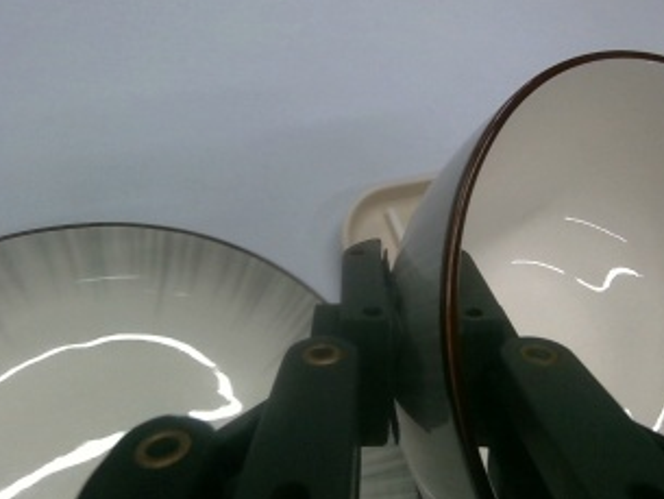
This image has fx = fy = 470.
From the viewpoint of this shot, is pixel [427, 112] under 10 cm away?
No.
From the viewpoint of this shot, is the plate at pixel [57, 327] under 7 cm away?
No.
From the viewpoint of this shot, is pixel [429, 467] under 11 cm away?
Yes.
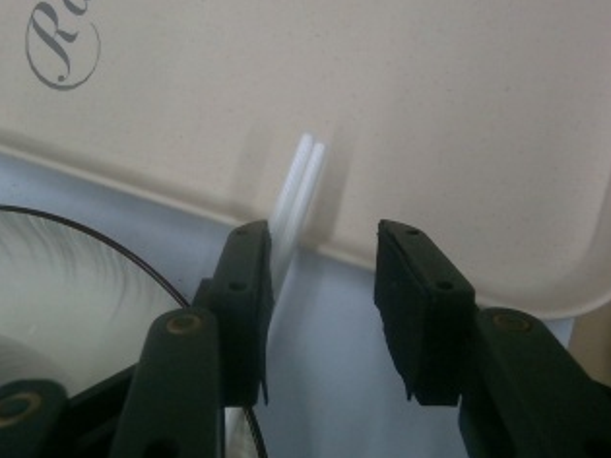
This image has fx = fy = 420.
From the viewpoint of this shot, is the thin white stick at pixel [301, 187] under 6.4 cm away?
No.
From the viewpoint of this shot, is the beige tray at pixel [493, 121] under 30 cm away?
Yes.
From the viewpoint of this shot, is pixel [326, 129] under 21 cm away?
Yes.
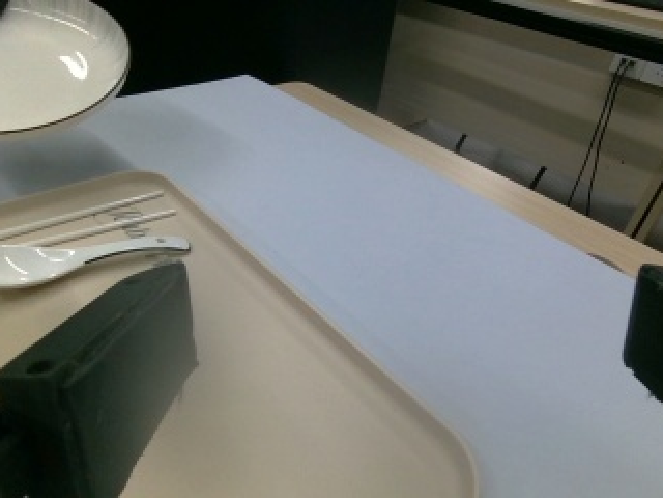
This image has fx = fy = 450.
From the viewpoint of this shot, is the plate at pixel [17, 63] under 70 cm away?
Yes.
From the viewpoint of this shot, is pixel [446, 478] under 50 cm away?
Yes.
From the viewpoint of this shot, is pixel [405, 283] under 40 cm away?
Yes.
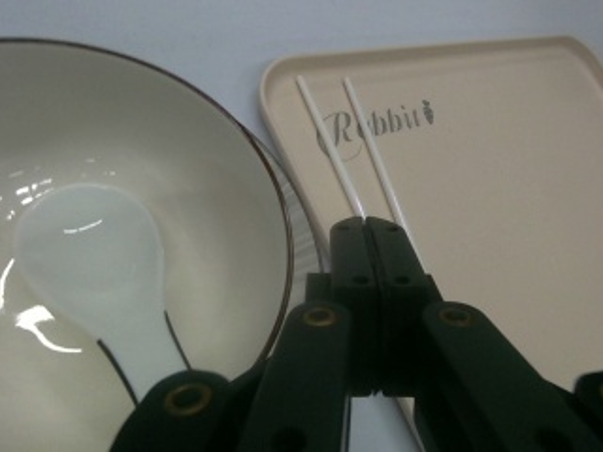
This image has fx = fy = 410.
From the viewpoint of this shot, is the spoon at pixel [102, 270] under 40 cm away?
Yes.
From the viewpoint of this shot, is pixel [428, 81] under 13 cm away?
No.
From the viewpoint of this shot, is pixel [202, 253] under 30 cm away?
Yes.
